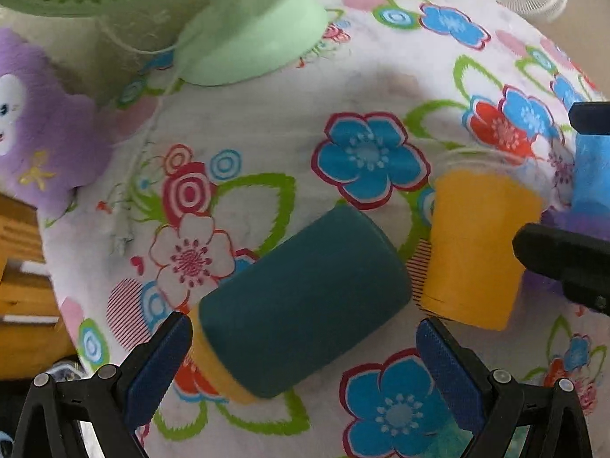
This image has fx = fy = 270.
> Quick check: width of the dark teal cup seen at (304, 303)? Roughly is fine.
0.06 metres
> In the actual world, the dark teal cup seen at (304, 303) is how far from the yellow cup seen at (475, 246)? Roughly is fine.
0.08 metres
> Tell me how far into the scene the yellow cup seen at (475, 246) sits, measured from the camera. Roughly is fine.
0.11 metres
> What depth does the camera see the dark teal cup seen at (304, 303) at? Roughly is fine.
0.12 metres
